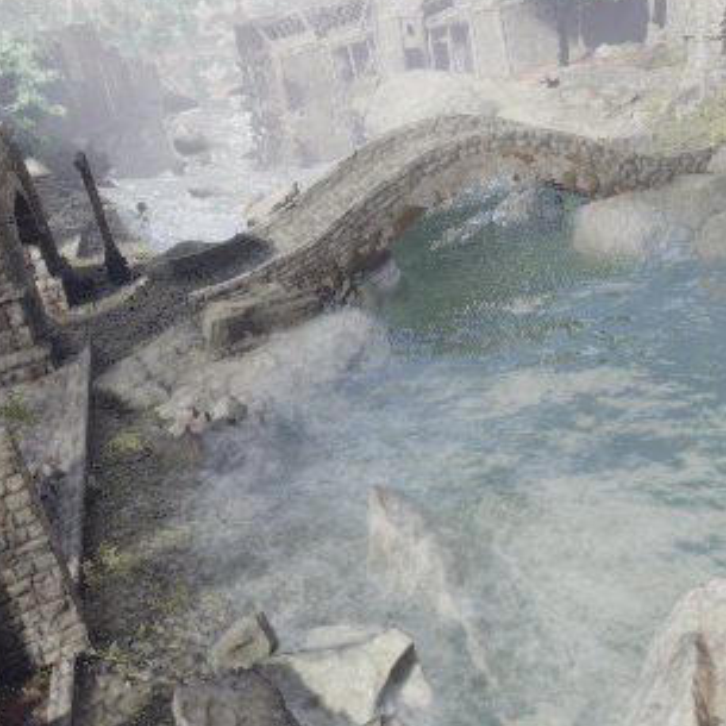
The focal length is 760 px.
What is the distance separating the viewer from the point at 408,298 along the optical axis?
25.7 m

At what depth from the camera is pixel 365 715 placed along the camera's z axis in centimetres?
1057

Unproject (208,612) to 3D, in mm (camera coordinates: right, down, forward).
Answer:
(-2452, 3829, 12794)

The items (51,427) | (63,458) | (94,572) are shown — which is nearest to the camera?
(94,572)

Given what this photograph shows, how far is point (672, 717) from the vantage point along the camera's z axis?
8906 millimetres

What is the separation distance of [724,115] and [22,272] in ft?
88.3

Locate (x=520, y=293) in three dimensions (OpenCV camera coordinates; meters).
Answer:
(5.08, -2.37, 24.59)

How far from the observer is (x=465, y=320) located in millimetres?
23714

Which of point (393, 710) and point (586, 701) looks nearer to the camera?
point (393, 710)

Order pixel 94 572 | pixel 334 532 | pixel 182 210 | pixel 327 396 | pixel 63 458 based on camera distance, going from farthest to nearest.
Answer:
1. pixel 182 210
2. pixel 327 396
3. pixel 63 458
4. pixel 334 532
5. pixel 94 572

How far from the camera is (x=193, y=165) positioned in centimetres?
5787

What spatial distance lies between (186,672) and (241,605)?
5.12 ft

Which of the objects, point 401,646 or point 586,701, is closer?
point 401,646

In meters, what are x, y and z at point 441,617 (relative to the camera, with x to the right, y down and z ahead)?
(1.22, 3.86, 12.63)

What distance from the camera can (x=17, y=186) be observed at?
22267mm

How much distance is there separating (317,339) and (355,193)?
649cm

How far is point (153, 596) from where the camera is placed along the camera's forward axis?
13047 millimetres

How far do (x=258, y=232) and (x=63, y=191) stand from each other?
2817 centimetres

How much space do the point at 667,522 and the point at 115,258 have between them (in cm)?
2034

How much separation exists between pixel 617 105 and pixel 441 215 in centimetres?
1100

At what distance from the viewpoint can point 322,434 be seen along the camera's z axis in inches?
724

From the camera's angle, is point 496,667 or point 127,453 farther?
point 127,453

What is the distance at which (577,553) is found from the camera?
14.1 m
